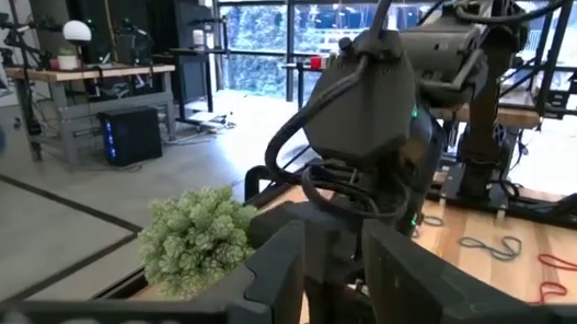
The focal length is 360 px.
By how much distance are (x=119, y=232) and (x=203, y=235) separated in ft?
7.108

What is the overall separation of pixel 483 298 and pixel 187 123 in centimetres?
498.6

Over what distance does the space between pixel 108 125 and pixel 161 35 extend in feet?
5.834

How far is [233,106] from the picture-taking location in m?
5.654

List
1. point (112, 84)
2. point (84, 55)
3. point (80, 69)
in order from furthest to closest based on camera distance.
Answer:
point (112, 84) > point (84, 55) > point (80, 69)

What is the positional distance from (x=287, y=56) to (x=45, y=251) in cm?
389.4

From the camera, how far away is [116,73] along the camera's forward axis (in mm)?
3370

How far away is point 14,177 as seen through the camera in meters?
3.147

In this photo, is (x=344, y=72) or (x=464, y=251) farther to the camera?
(x=464, y=251)

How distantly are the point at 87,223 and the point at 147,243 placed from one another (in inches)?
91.94

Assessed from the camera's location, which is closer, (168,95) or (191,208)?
(191,208)

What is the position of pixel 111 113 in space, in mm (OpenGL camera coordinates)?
(-1631, 447, -3350)

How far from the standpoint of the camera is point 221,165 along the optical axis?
3.486 metres

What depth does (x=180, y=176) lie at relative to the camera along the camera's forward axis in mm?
3217

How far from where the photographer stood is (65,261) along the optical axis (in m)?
1.981

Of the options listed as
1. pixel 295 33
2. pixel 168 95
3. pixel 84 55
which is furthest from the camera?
pixel 295 33

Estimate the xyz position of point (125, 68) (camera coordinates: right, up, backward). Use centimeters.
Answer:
(-155.2, 89.1, -347.4)

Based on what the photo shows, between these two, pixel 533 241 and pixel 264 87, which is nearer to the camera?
pixel 533 241

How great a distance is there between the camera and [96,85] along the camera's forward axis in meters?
3.574

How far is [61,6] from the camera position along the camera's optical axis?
3915 millimetres

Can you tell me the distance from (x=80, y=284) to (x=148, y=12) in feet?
11.901

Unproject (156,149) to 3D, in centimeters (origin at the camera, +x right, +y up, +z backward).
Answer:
(-133.0, 12.4, -363.8)

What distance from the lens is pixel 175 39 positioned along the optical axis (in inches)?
182.80
